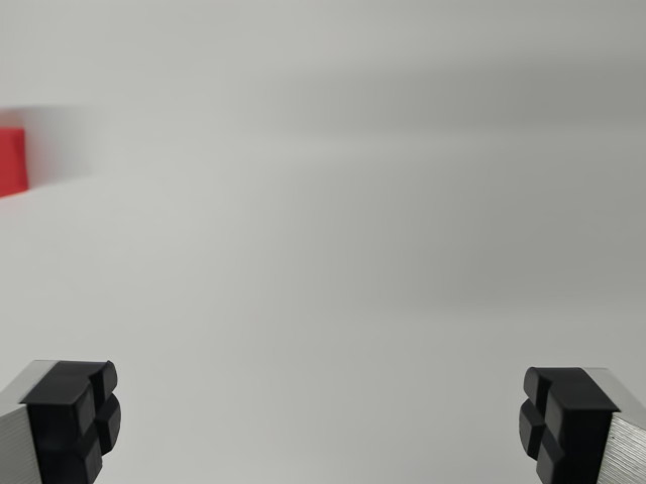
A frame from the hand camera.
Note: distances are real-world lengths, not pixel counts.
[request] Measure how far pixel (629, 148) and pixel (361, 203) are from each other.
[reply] 0.233 m
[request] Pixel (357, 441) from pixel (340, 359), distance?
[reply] 0.087 m
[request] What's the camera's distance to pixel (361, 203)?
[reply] 0.448 m
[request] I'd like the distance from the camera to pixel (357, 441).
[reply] 0.499 m
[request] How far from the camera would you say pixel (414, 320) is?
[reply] 0.472 m
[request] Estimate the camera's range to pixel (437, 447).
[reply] 0.502 m
